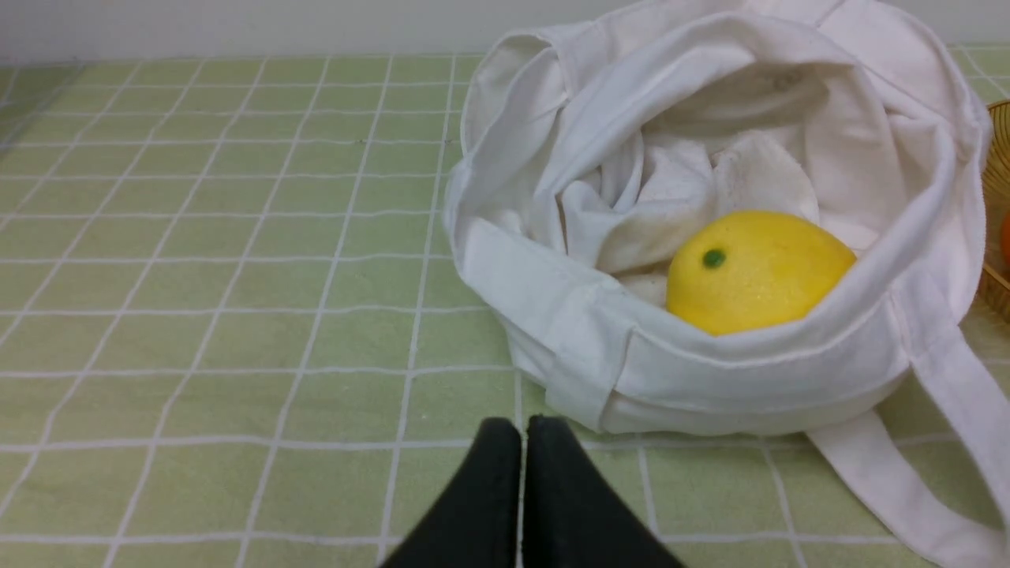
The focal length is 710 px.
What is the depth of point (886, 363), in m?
0.219
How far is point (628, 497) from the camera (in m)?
0.266
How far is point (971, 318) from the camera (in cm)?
33.6
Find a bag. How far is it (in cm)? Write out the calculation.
Pixel: (710, 379)
Edges: (465, 283), (978, 283)
Span in the image = 978 − 465 = 513 px
Physical span ≈ 16.8 cm
Depth = focal length × physical span ÷ span in the image = 710 × 16.8 ÷ 513 = 23.3 cm
